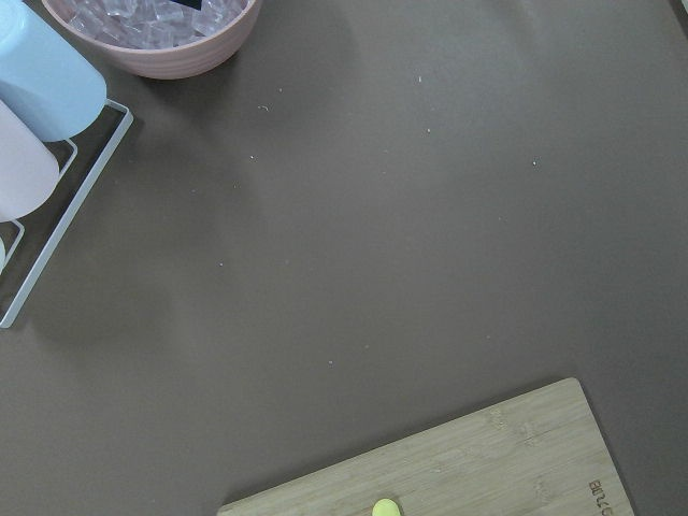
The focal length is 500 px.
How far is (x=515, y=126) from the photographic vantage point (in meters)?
0.526

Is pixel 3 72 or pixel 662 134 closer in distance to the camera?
pixel 3 72

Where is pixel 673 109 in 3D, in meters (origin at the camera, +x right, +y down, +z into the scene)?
(0.362, -0.167, 0.548)

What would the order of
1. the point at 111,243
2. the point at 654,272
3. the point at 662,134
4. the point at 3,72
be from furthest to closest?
the point at 662,134, the point at 654,272, the point at 111,243, the point at 3,72

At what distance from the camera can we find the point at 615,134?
534mm

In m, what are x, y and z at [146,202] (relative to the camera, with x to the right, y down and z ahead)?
(-0.187, -0.055, 0.472)

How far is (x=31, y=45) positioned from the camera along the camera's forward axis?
332 millimetres

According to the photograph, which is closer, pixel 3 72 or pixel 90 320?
pixel 3 72

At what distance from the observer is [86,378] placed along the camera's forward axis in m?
0.429

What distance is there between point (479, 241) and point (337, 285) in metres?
0.148

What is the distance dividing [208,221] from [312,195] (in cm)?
10.2

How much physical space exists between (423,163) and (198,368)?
0.291 meters

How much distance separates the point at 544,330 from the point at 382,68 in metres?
0.314

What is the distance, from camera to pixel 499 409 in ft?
1.436

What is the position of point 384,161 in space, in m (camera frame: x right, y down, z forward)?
(0.040, -0.100, 0.503)

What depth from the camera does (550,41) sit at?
1.829 ft

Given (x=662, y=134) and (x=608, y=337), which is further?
(x=662, y=134)

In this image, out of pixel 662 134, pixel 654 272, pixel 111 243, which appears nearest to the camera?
pixel 111 243

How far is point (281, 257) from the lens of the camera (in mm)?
470

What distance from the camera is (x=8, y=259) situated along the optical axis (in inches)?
17.19

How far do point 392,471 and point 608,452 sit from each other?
0.200m

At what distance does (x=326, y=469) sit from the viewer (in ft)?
1.370

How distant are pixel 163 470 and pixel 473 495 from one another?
0.259 meters
